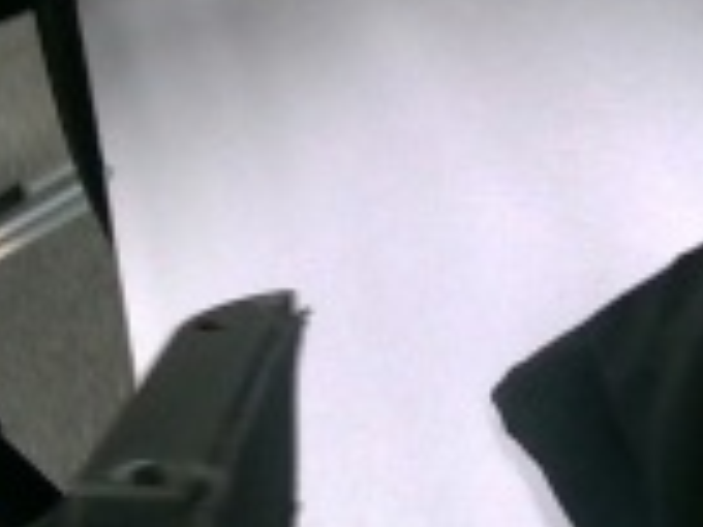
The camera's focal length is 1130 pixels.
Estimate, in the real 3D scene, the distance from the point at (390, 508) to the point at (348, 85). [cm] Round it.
9 centimetres
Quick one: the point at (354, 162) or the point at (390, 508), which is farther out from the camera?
the point at (354, 162)
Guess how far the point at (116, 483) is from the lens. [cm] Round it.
7 centimetres
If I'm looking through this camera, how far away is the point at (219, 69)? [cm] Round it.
24 centimetres
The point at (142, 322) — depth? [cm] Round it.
21 centimetres
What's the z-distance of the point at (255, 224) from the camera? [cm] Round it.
21 centimetres
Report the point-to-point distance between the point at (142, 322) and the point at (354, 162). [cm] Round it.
5 centimetres
